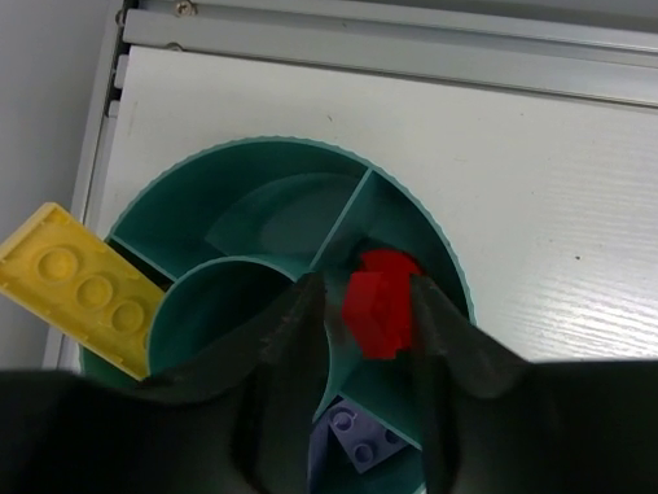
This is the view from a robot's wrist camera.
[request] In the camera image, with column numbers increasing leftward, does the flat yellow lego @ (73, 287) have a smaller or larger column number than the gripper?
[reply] larger
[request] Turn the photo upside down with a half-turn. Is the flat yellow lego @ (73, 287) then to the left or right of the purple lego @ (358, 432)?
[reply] right
